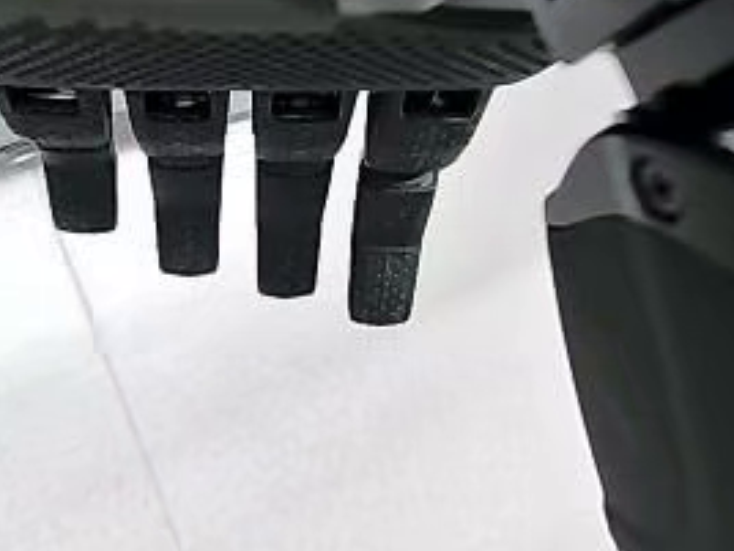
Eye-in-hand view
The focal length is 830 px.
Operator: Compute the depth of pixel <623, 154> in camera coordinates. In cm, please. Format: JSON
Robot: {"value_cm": 6.8}
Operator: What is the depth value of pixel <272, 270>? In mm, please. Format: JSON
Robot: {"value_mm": 179}
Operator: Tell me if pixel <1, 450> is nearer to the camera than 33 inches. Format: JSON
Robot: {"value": true}
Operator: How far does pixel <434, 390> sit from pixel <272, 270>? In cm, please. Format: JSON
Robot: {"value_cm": 69.3}
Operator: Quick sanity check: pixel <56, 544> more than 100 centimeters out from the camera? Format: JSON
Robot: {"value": false}
